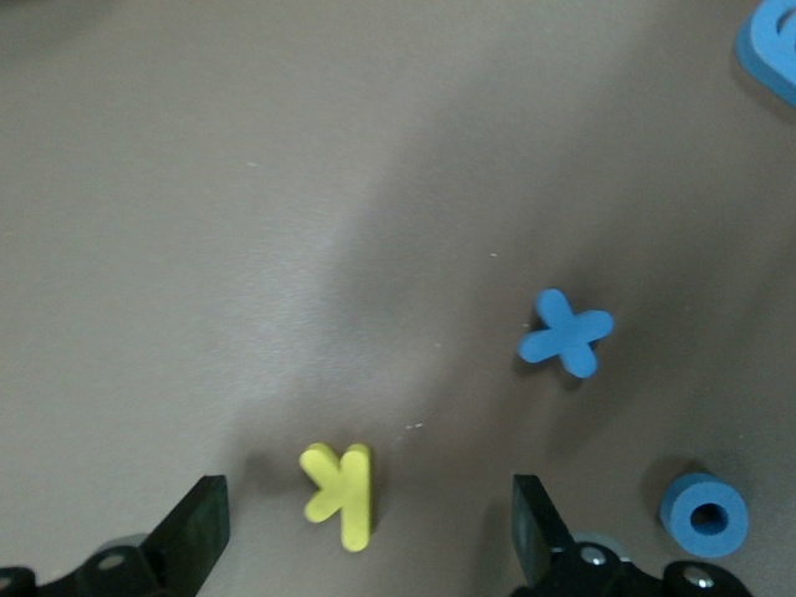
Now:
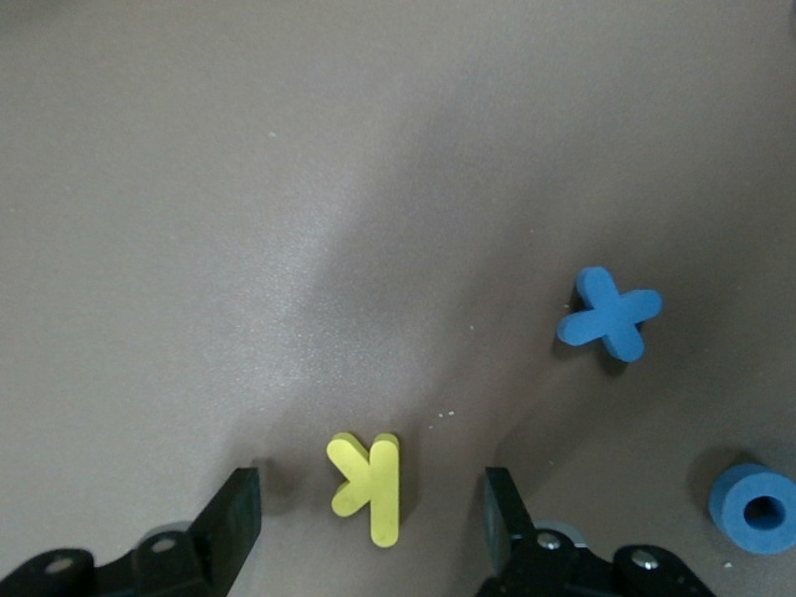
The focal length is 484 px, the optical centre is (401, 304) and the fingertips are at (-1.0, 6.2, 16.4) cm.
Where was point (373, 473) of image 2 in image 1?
[344, 481]
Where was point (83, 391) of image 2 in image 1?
[74, 403]
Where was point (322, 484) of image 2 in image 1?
[297, 492]
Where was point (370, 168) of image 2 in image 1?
[343, 196]
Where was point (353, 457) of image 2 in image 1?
[326, 466]
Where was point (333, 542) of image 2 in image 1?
[307, 547]
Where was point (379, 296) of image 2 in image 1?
[352, 315]
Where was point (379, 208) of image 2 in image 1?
[352, 233]
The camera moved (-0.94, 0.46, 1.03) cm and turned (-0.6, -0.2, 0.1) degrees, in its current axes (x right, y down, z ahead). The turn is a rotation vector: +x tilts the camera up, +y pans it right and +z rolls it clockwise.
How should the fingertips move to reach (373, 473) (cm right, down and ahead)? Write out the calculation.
Match in image 1: (344, 481)
Lens distortion: small
Without the rotation = (344, 481) rotated by (0.6, 0.2, -0.1) degrees = (346, 475)
Parallax in x = 346 − 373 = -27 px
Pixels from centre = 346 − 401 = -55 px
Depth = (focal length × move right − pixels from centre × move ahead) ÷ parallax = (484 × (-0.94) − (-55) × 1.03) ÷ (-27) = (-454.96 − (-56.65)) ÷ (-27) = -398.31 ÷ (-27) = 14.8 cm
Right of the camera = (x − centre x) × depth ÷ focal length = (373 − 401) × 14.8 ÷ 484 = -0.9 cm
Down from the camera = (y − centre y) × depth ÷ focal length = (473 − 304) × 14.8 ÷ 484 = 5.2 cm
From the fingertips = (right, down, depth) − fingertips = (-0.9, 5.2, 14.8) − (-1.0, 6.2, 16.4) = (0.1, -1.0, -1.6) cm
Would closing now pinch that exact spot? maybe
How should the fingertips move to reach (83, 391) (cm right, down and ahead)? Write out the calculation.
Match in image 1: (74, 403)
Lens distortion: small
Without the rotation = (74, 403) rotated by (0.6, 0.2, -0.1) degrees = (77, 398)
Parallax in y = 398 − 391 = 7 px, too small to triangulate
Estimated depth ≈ 15.8 cm
Right of the camera = (x − centre x) × depth ÷ focal length = (83 − 401) × 15.8 ÷ 484 = -10.4 cm
Down from the camera = (y − centre y) × depth ÷ focal length = (391 − 304) × 15.8 ÷ 484 = 2.8 cm
From the fingertips = (right, down, depth) − fingertips = (-10.4, 2.8, 15.8) − (-1.0, 6.2, 16.4) = (-9.4, -3.4, -0.6) cm
Would closing now pinch that exact spot? no
